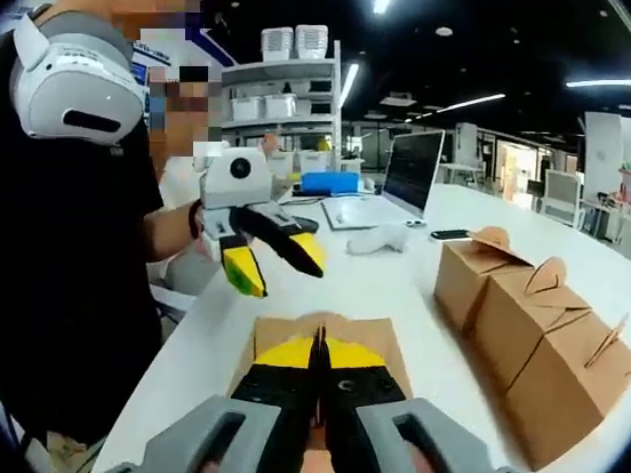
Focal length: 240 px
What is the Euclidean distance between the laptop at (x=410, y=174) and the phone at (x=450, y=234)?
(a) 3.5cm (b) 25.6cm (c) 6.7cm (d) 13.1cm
(b)
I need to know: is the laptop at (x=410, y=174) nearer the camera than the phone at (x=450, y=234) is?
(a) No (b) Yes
(a)
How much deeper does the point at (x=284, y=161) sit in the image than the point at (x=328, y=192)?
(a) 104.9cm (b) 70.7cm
(a)
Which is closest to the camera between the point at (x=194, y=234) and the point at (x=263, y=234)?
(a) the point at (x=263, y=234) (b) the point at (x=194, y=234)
(a)
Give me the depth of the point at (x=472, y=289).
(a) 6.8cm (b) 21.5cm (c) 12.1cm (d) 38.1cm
(b)
